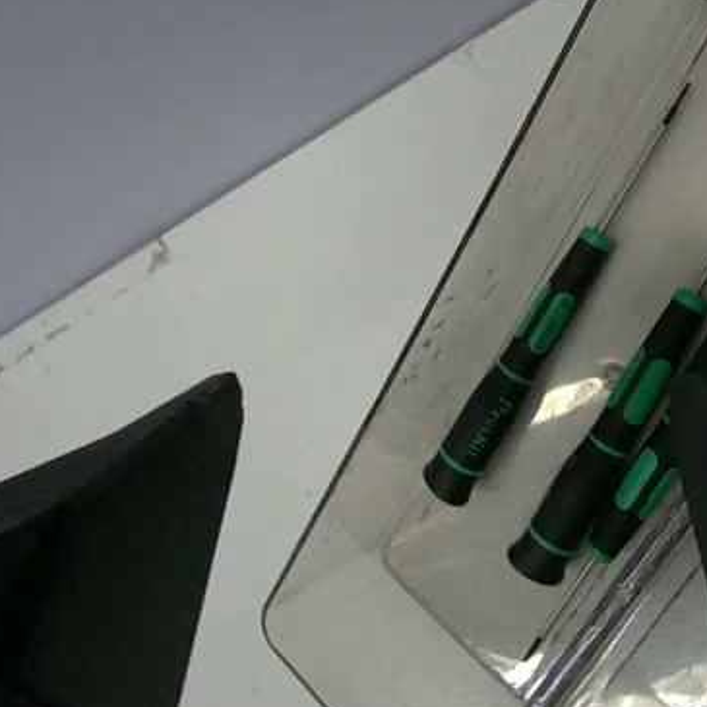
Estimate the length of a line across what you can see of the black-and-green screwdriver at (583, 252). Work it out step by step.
Physical span ≈ 14.9 cm
Edge pixels: (439, 496), (684, 83)
Span in pixels = √((684 − 439)² + (496 − 83)²) = 480 px
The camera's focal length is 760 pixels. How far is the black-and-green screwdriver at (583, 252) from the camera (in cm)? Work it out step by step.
Depth = focal length × physical span / span in pixels = 760 × 14.9 / 480 = 23.6 cm
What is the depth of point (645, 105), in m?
0.226
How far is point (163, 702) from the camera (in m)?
0.111
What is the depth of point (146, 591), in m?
0.105
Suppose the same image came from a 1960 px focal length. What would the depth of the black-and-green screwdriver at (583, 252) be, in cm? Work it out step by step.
Depth = focal length × physical span / span in pixels = 1960 × 14.9 / 480 = 60.8 cm
